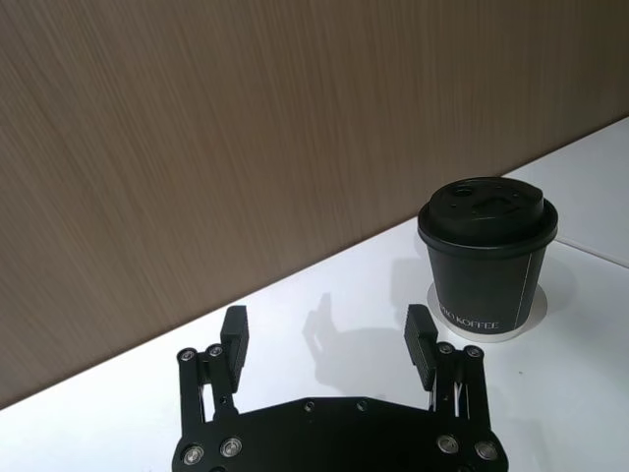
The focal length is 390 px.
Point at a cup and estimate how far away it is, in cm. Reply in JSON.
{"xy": [486, 258], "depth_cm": 22.2}
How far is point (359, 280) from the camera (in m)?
0.40
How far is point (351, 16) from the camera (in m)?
0.35
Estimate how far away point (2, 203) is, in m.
0.28
